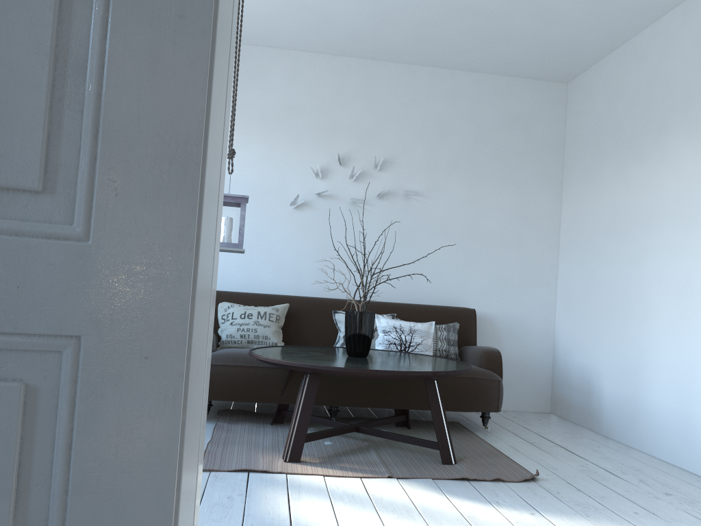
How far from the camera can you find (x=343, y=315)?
14.5ft

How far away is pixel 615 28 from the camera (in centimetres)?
417

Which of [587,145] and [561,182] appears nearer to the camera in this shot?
[587,145]

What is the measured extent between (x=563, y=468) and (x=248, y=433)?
177 cm

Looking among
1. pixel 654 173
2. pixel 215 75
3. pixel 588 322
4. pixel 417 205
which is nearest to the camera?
pixel 215 75

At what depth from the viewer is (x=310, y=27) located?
4464mm

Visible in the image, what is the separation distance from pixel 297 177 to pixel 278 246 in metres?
0.58

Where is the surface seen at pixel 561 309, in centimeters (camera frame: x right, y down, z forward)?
(175, 30, 503)

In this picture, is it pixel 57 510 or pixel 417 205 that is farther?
pixel 417 205

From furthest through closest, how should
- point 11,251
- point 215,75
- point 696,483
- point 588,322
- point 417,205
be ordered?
point 417,205 → point 588,322 → point 696,483 → point 215,75 → point 11,251

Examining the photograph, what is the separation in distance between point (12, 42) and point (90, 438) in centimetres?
48

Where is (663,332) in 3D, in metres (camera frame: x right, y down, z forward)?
(1.92, 0.36, 3.72)

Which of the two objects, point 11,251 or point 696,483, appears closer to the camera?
point 11,251

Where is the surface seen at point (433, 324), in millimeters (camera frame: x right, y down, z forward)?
(614, 375, 4482)

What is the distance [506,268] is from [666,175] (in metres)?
1.55

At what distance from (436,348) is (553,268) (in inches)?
55.2

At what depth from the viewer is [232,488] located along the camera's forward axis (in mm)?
2585

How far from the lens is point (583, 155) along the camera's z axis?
485cm

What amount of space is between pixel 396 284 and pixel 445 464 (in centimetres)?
199

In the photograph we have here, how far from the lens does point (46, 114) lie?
724mm

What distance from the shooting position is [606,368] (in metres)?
4.30

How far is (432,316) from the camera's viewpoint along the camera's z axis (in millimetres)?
4722

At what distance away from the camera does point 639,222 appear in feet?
13.3
